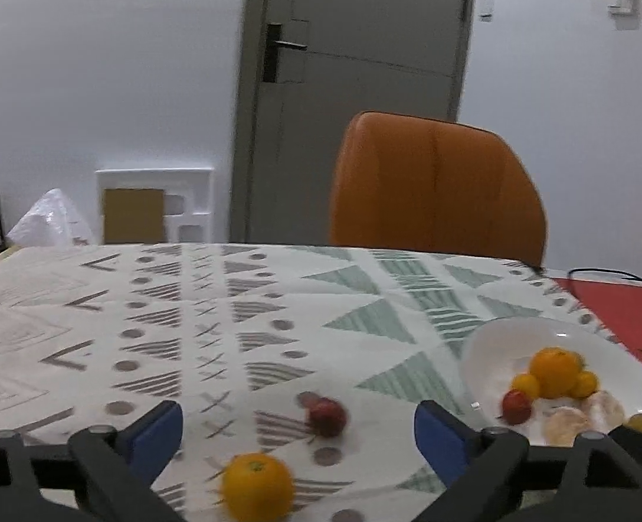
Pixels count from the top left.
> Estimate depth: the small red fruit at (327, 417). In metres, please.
0.26 m.
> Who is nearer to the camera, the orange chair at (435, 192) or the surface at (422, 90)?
Going with the orange chair at (435, 192).
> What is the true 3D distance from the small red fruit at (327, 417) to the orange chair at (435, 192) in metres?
My estimate is 0.66 m.
